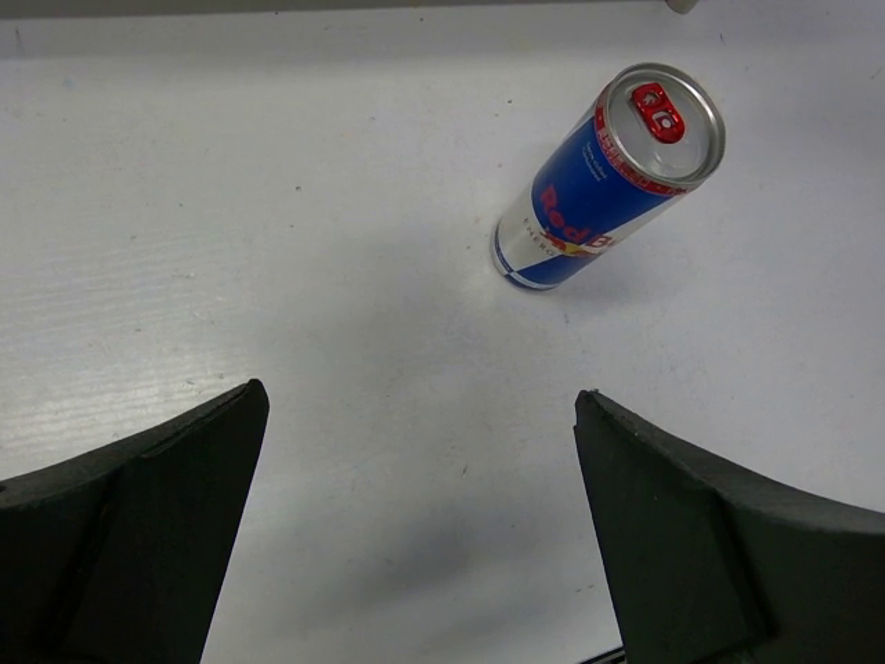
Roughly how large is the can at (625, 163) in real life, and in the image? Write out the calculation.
True size ≈ 13.5 cm
Edges: (508, 280), (701, 88)
Size in the image = √((701 − 508)² + (280 − 88)²) = 272 px
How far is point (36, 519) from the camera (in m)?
0.07
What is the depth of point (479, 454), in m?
0.29
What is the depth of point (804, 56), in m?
0.43
